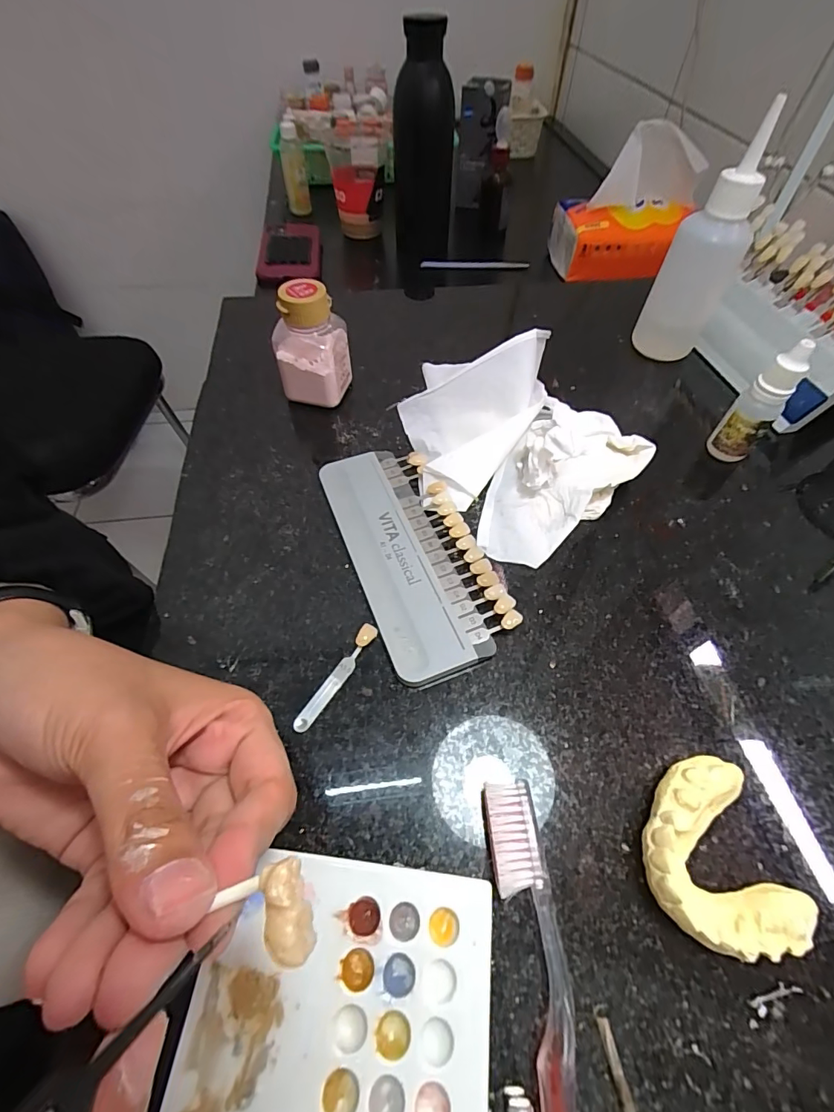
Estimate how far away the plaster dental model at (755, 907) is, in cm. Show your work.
Opposite edges: (668, 767), (777, 962)
True size ≈ 8.2 cm
Apparent size = sqrt((777 - 668)^2 + (962 - 767)^2) = 223 px
Focal length ≈ 460 px
Distance from the camera = focal length * true size / apparent size = 460 * 8.2 / 223 = 16.9 cm
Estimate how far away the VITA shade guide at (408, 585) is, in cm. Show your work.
Opposite edges: (372, 452), (463, 673)
True size ≈ 13.2 cm
Apparent size = sqrt((463 - 372)^2 + (673 - 452)^2) = 239 px
Distance from the camera = focal length * true size / apparent size = 460 * 13.2 / 239 = 25.4 cm
